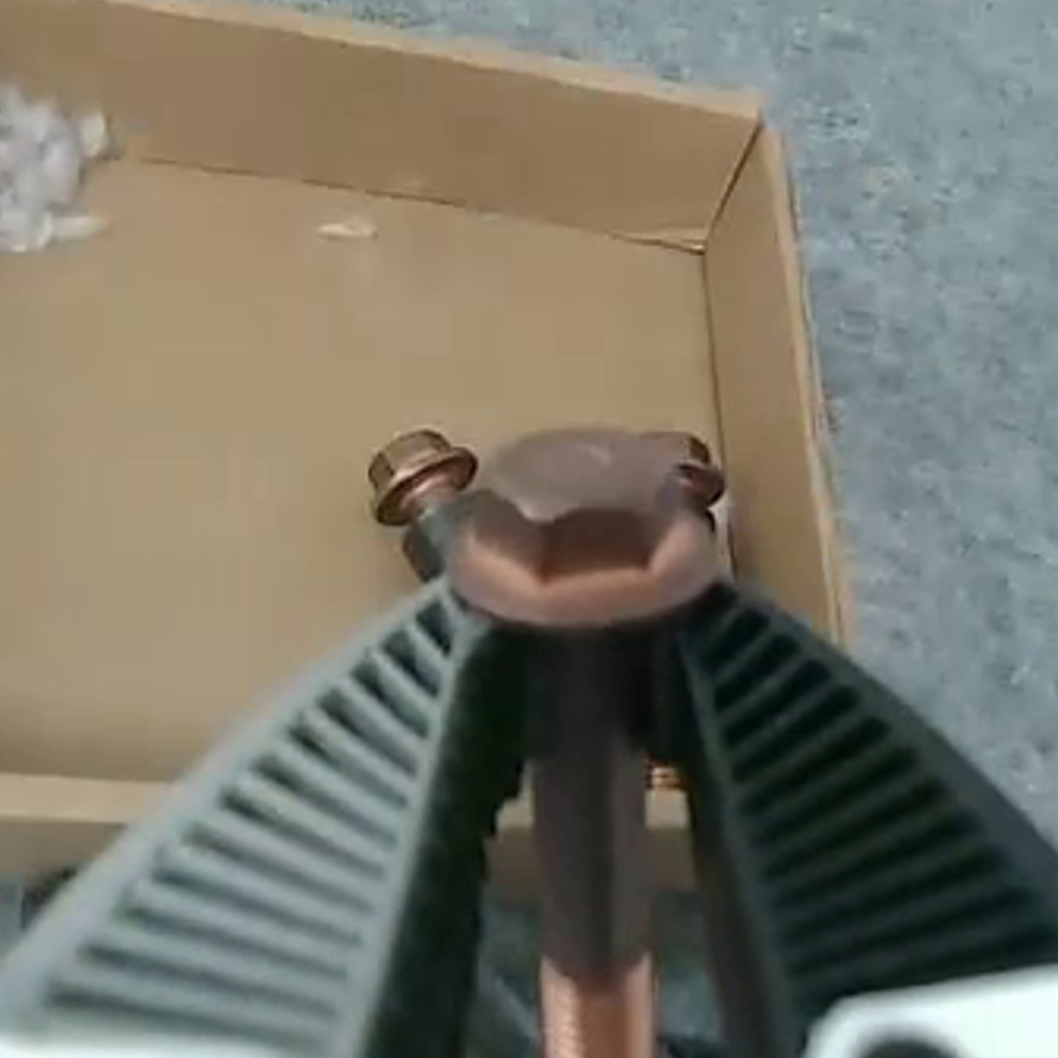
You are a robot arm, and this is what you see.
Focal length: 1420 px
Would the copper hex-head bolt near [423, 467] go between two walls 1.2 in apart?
Yes
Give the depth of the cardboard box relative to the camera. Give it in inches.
10
